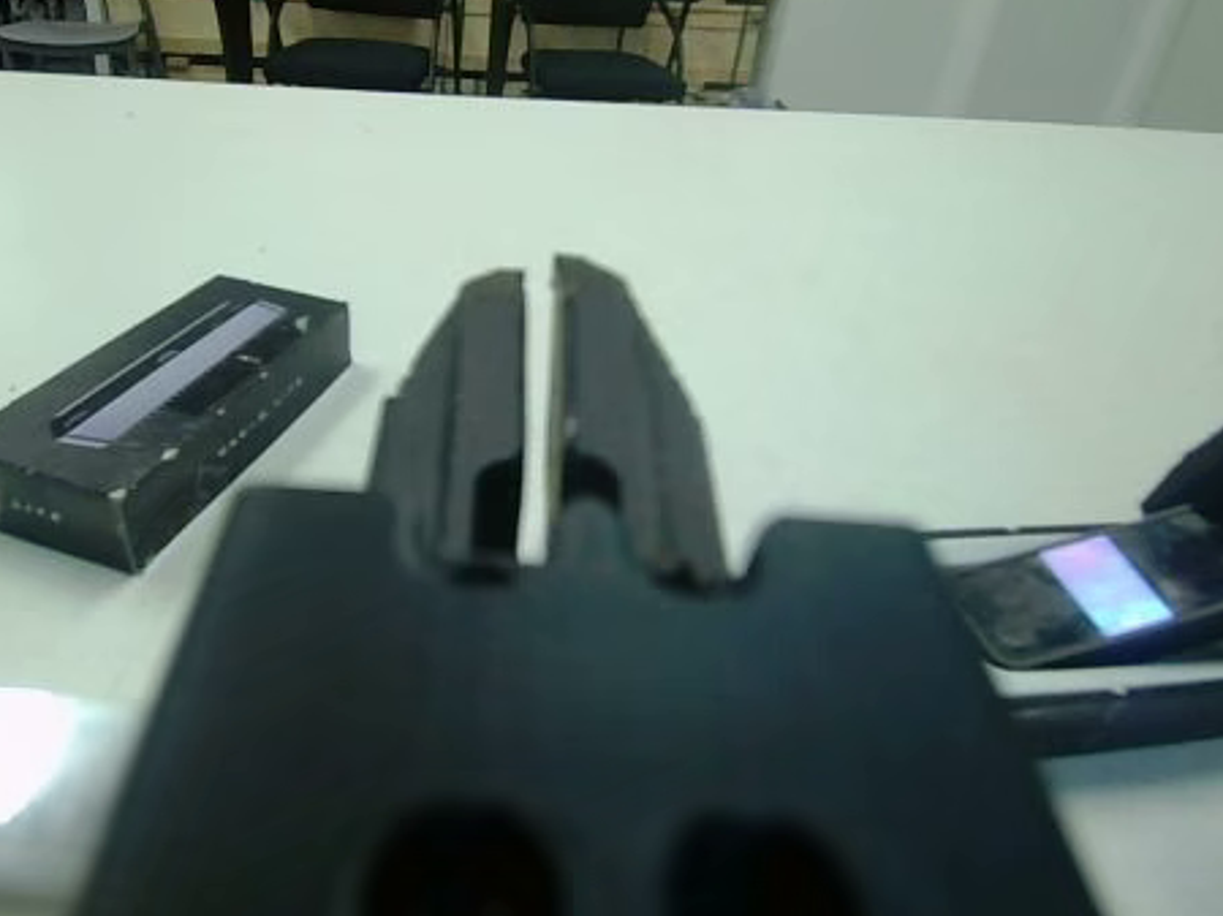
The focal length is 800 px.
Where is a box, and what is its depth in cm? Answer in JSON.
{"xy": [104, 458], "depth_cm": 19.9}
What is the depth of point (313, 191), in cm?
43.9
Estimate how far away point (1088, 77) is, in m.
1.973
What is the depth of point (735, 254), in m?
0.401
